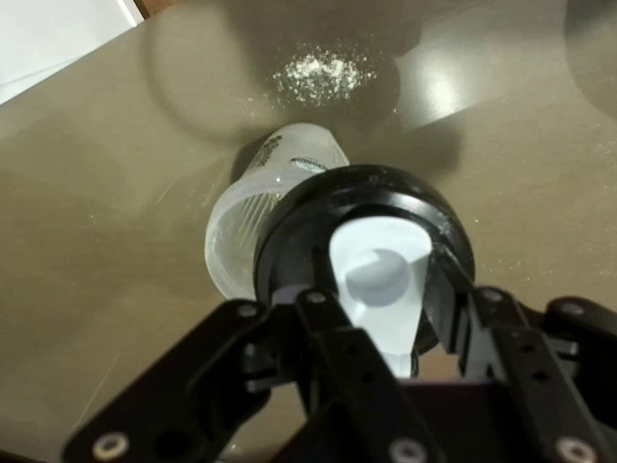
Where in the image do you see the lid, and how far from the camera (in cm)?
(291, 232), 18.3 cm

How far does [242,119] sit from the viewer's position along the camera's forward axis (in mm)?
355

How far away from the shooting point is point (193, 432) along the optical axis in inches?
3.25

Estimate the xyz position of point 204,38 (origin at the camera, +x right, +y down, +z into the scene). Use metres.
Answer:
(-0.073, -0.135, 0.327)

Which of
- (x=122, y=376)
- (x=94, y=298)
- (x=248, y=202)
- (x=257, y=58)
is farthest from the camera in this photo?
(x=122, y=376)

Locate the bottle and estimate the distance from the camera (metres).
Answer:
(229,224), 0.254 metres

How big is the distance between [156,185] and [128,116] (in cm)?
5.9

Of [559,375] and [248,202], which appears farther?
[248,202]

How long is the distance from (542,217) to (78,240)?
0.398 metres

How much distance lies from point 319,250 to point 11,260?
1.320ft

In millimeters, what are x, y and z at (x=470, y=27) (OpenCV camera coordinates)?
(106, -133, 312)

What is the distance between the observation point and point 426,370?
469 mm

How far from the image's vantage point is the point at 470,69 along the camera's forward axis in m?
0.326

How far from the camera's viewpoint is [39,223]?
42.0cm

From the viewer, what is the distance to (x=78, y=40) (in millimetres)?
837

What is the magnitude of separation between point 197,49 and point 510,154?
0.786ft

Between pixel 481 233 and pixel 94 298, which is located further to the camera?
pixel 94 298

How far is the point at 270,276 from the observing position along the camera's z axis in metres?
0.191

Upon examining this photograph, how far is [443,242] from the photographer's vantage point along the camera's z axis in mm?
178
